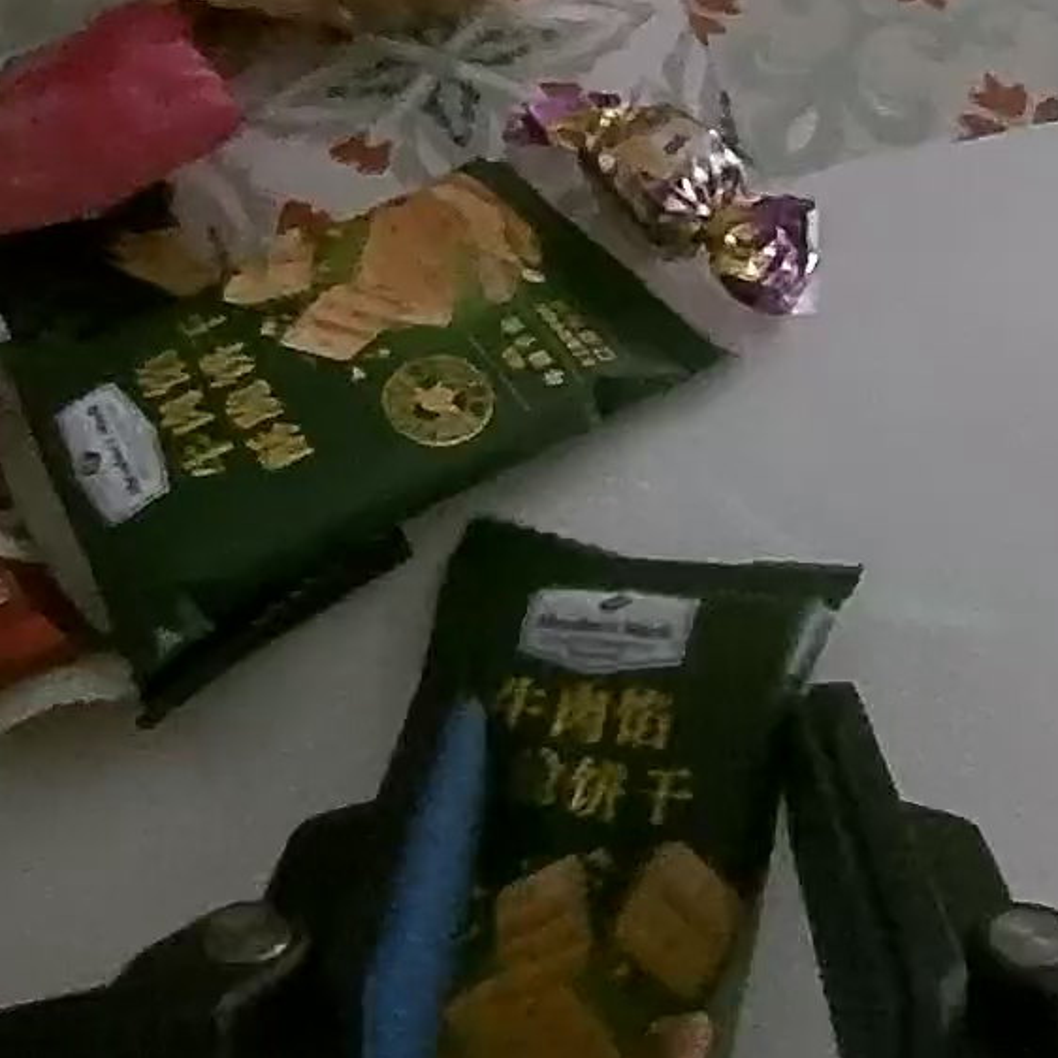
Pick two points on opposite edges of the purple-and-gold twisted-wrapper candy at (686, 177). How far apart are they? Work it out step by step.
Real span: about 1.8 cm
Opposite edges: (644, 233), (719, 134)
Apparent span = sqrt((719 - 644)^2 + (233 - 134)^2) = 124 px
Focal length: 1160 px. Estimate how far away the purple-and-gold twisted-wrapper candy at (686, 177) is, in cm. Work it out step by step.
Depth = focal length * real span / apparent span = 1160 * 1.8 / 124 = 16.8 cm
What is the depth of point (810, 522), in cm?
15.2
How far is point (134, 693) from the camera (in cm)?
14.3
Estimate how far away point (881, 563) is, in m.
0.148
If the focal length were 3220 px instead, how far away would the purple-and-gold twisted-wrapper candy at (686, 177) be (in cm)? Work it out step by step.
Depth = focal length * real span / apparent span = 3220 * 1.8 / 124 = 46.7 cm
